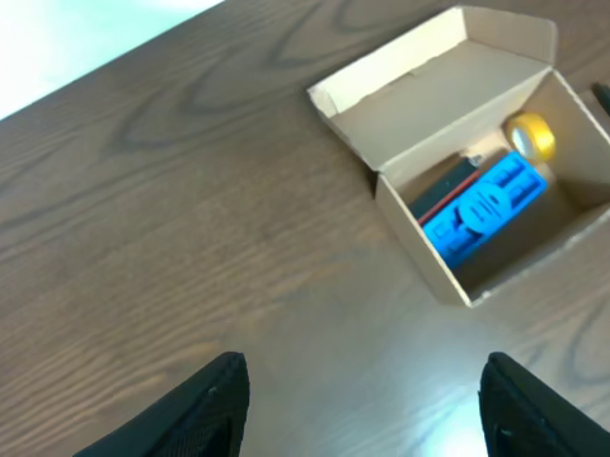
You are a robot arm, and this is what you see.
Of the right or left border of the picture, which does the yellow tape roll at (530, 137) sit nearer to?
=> right
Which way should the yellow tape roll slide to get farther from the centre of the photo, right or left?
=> right
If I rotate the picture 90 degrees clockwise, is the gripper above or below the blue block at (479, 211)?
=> above
